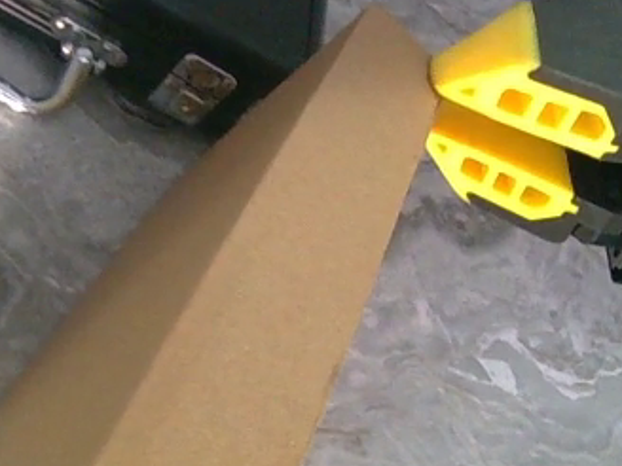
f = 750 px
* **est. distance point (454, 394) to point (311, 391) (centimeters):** 28.6
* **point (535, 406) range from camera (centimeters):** 47.7
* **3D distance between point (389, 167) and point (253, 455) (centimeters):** 10.2
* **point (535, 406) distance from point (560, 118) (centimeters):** 27.4
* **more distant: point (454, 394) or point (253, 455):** point (454, 394)
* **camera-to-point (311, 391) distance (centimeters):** 16.2
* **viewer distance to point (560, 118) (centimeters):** 25.3
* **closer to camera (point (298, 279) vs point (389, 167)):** point (298, 279)
